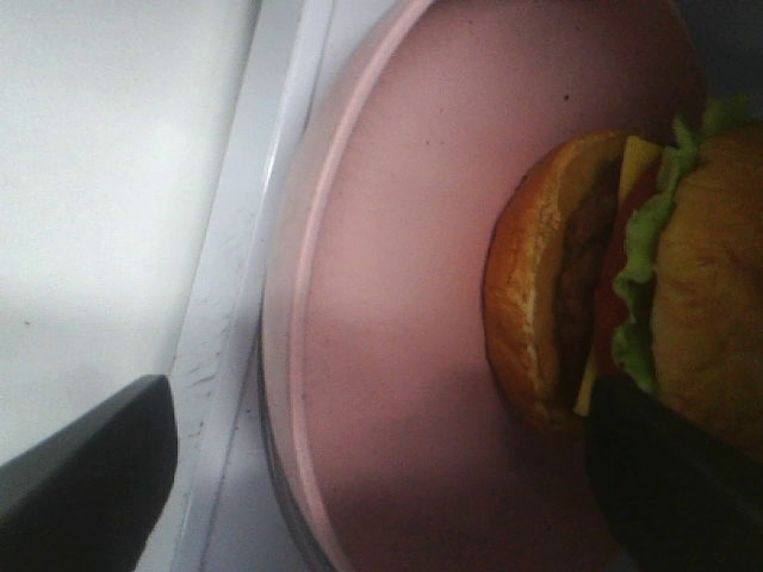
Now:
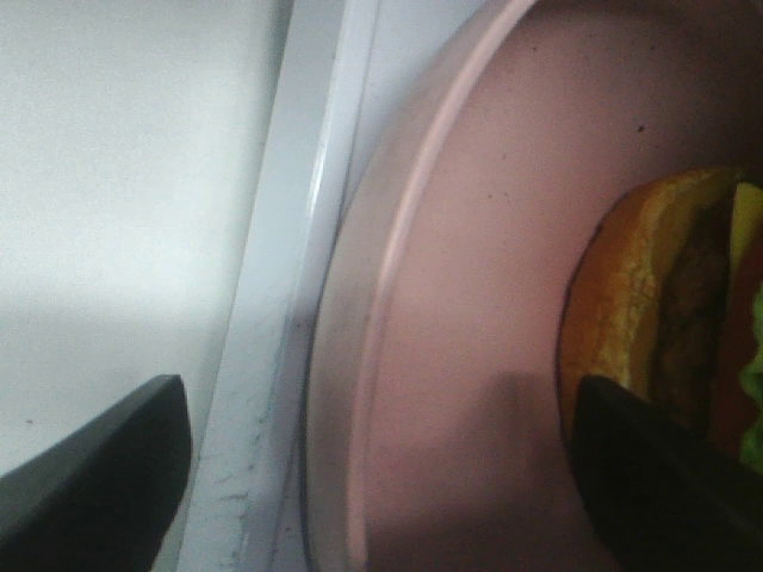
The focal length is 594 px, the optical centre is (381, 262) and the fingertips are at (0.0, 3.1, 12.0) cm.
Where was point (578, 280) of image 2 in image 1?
[502, 220]
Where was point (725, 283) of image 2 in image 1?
[614, 215]
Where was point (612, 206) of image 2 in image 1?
[536, 162]
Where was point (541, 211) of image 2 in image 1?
[475, 161]
